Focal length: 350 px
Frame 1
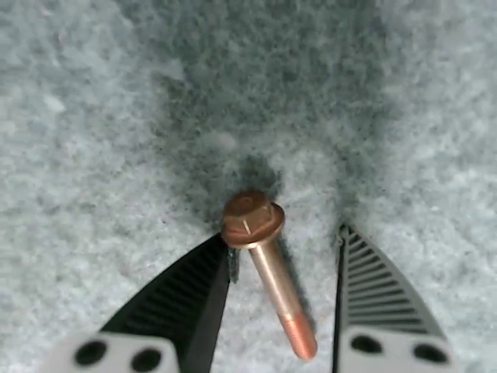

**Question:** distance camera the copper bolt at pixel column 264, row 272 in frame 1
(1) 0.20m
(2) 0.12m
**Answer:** 2

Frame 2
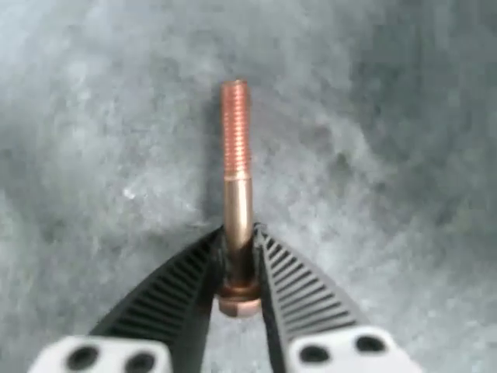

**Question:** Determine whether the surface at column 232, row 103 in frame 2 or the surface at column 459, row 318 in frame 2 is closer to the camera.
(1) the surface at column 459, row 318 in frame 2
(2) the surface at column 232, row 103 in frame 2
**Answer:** 2

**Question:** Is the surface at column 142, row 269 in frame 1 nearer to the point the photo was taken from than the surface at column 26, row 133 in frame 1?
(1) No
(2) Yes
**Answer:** 1

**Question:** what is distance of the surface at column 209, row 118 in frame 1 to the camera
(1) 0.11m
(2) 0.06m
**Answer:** 1

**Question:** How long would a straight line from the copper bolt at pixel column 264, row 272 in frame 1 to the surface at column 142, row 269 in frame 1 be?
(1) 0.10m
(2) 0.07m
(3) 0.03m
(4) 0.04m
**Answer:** 4

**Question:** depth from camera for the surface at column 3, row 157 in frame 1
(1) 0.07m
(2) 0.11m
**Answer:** 2

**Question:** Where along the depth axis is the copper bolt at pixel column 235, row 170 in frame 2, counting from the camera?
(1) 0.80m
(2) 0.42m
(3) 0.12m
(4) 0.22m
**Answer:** 3

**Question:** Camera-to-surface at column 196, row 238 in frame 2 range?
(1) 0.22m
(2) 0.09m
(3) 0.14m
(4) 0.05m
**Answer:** 3

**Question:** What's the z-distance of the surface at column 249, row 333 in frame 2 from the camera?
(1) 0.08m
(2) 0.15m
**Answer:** 2

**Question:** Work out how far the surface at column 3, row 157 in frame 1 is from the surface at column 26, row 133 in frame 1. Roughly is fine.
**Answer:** 0.01m

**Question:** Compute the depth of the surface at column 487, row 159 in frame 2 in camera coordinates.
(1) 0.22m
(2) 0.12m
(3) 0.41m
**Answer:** 2

